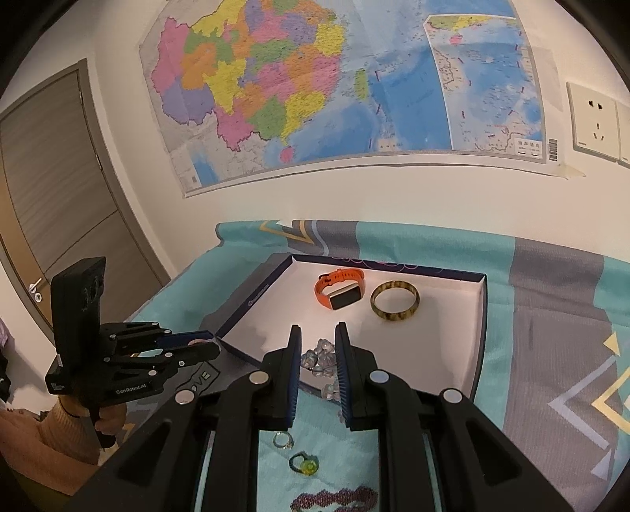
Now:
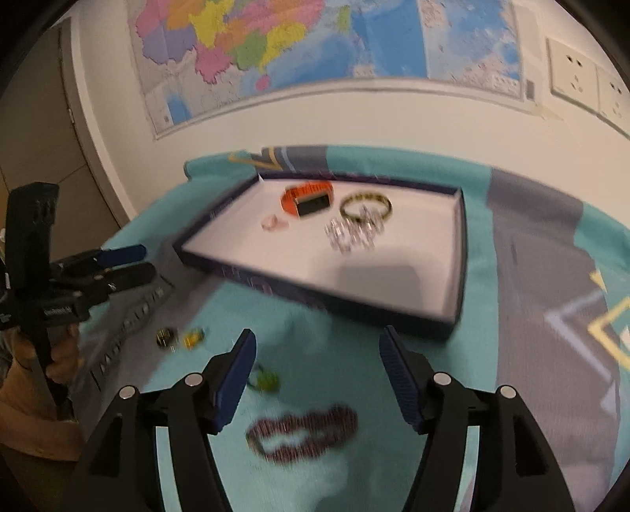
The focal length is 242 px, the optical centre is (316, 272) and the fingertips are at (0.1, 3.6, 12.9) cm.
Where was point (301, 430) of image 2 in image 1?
[334, 503]
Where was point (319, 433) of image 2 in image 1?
[348, 505]
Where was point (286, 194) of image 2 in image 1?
[319, 282]
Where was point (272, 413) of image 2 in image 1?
[311, 490]
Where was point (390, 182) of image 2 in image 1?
[418, 269]
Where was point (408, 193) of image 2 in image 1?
[434, 282]
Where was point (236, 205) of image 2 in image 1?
[272, 288]
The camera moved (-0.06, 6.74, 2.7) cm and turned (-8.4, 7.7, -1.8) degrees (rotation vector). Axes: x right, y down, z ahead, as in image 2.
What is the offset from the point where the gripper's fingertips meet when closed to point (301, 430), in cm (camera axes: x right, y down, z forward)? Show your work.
Match in image 1: (334, 503)
Lens distortion: too large to triangulate
Estimated depth ≈ 12.7 cm
Right of the camera ≈ -0.9 cm
Down from the camera ≈ 9.8 cm
Offset = (right, down, depth) − fingertips = (-0.9, 9.8, 12.7) − (0.1, 3.6, 12.9) = (-1.0, 6.2, -0.2) cm
Between the fingers? no
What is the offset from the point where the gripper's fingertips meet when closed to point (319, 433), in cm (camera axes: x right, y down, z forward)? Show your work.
Match in image 1: (348, 505)
Lens distortion: too large to triangulate
Estimated depth ≈ 12.5 cm
Right of the camera ≈ 0.2 cm
Down from the camera ≈ 9.8 cm
Offset = (right, down, depth) − fingertips = (0.2, 9.8, 12.5) − (0.1, 3.6, 12.9) = (0.1, 6.2, -0.4) cm
Between the fingers? no
